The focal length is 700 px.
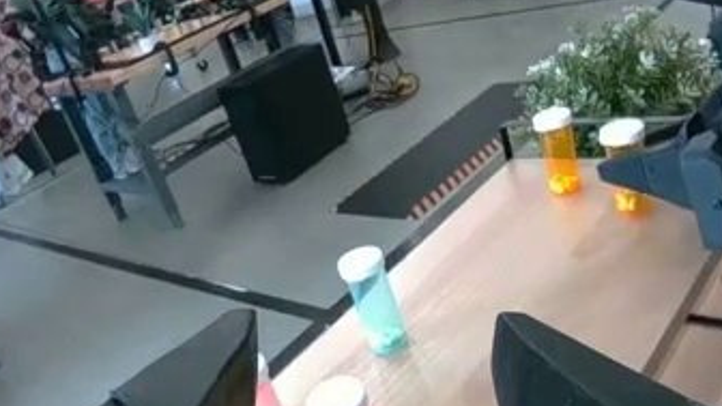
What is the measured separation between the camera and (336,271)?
104.02 inches

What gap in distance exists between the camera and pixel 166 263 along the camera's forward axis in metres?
3.159

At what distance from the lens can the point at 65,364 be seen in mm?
2571

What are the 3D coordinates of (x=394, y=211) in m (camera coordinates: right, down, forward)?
(0.137, 0.038, 2.959)

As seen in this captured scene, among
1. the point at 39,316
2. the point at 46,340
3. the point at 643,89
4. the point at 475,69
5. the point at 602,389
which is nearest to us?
the point at 602,389

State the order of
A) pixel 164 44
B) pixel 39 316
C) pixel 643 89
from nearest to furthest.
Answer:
pixel 643 89, pixel 39 316, pixel 164 44

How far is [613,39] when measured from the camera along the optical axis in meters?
0.630

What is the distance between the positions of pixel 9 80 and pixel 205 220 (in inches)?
90.24

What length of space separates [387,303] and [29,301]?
10.695 feet

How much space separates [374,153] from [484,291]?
10.475 ft

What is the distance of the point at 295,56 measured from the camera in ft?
11.906

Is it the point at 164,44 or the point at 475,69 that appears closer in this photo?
the point at 164,44

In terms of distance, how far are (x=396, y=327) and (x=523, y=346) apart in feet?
1.072

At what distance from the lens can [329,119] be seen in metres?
3.815

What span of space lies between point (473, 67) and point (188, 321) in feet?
8.447

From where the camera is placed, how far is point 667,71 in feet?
1.981

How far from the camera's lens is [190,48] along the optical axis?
11.063 feet

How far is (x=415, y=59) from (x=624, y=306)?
476.2cm

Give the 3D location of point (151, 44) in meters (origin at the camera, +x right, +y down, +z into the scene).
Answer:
(-1.032, -0.781, 3.394)

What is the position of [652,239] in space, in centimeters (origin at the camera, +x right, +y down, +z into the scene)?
(18.0, 2.3, 44.0)

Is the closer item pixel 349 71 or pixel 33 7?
pixel 33 7

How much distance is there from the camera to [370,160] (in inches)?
139.78

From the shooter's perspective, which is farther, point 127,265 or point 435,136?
point 435,136
